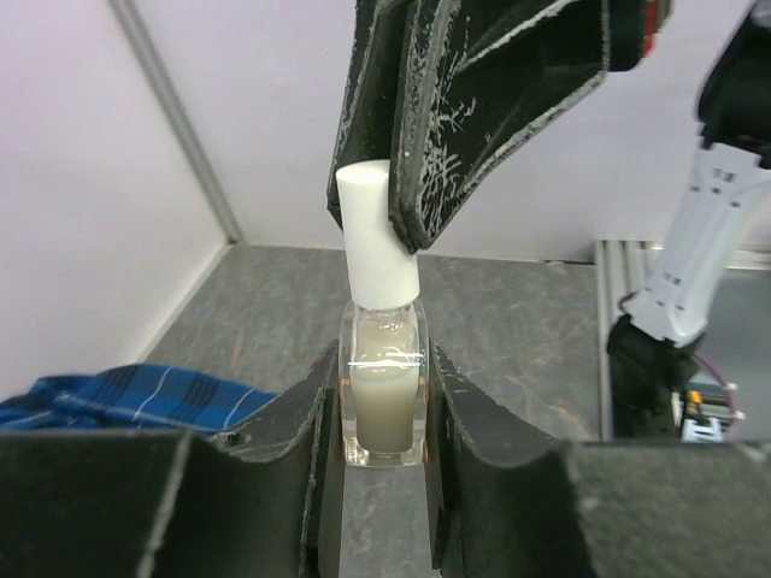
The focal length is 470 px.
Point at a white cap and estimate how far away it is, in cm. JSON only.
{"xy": [383, 279], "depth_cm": 10.7}
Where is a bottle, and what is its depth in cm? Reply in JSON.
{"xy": [383, 331], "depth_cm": 11.0}
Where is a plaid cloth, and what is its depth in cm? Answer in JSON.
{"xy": [140, 394], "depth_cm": 64.4}
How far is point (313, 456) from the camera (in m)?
0.076
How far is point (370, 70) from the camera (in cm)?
10.2
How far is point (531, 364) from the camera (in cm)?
66.0
